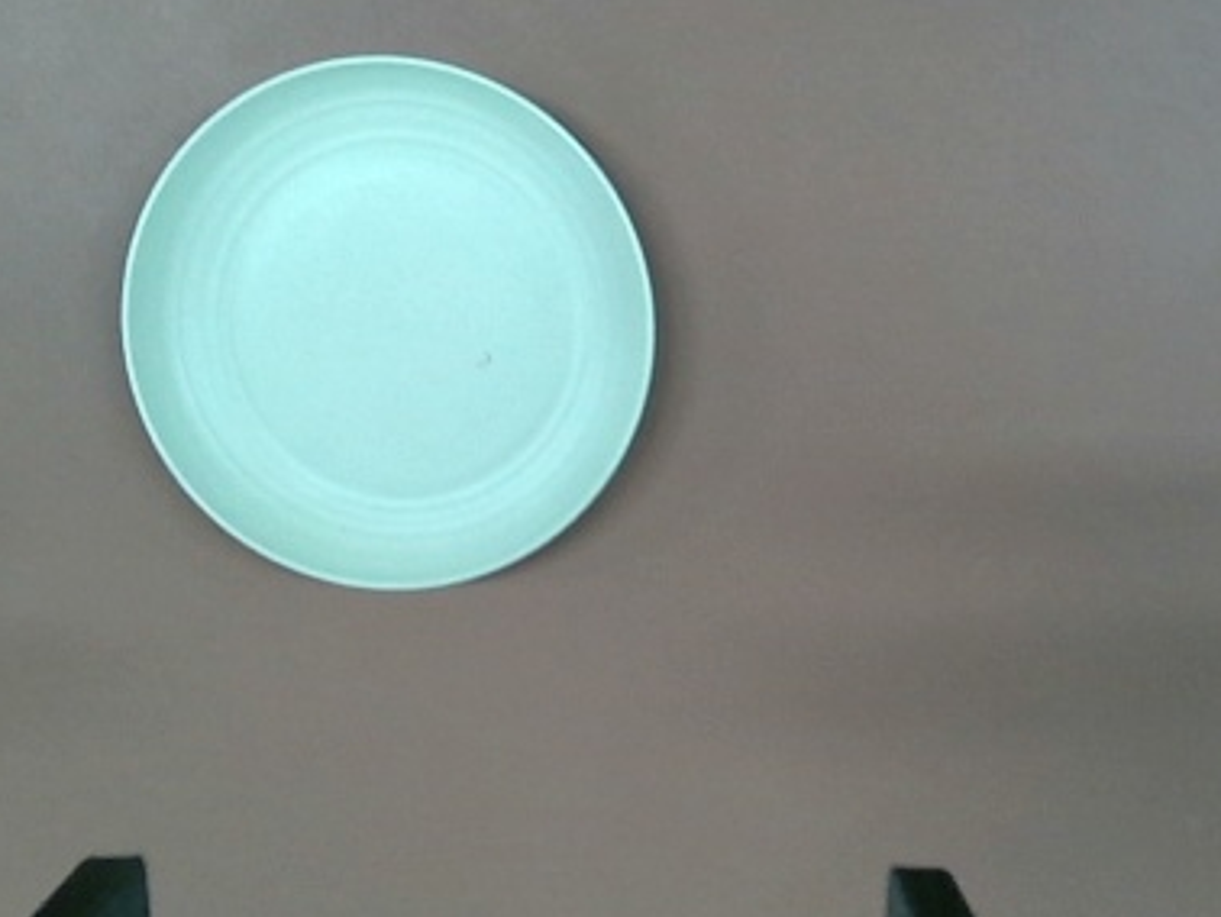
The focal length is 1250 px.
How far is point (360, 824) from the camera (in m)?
0.592
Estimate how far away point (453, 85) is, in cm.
51.8
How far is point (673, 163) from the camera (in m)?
0.540
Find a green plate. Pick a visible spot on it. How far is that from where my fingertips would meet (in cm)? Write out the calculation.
Where the fingertips would meet: pixel (530, 892), depth ≈ 16.4 cm
Green plate: pixel (392, 301), depth ≈ 54.4 cm
Forward = object depth - fingertip depth = 54.4 - 16.4 = 38.0 cm
Right of the fingertips ≈ -8.5 cm
Down from the fingertips ≈ -11.9 cm
Total distance = √(forward² + right² + down²) = √(38.0² + (-8.5)² + (-11.9)²) = 40.7 cm
